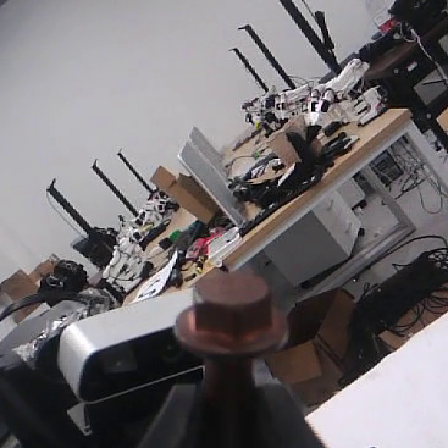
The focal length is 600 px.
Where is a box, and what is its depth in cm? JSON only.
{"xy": [181, 188], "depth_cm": 224.7}
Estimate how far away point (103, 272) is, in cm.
272.5
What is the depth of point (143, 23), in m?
4.744
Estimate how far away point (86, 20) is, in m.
4.782
